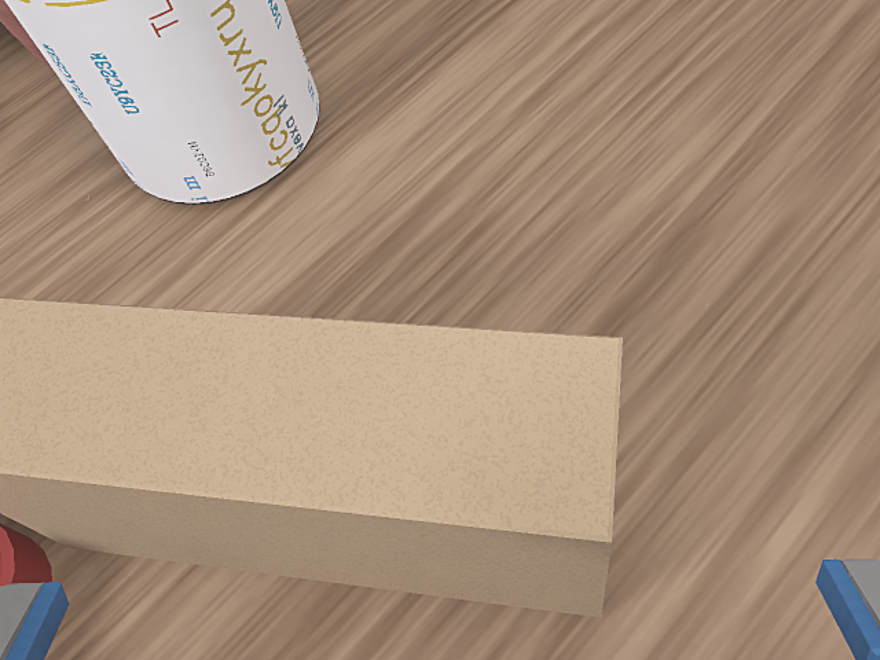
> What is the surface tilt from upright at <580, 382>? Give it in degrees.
90°
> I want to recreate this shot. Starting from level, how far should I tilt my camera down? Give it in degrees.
59°
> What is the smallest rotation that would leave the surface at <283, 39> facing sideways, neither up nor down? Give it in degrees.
0°
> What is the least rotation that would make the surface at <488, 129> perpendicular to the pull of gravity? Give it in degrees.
0°
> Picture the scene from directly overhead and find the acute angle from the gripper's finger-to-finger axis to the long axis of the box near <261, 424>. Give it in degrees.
10°
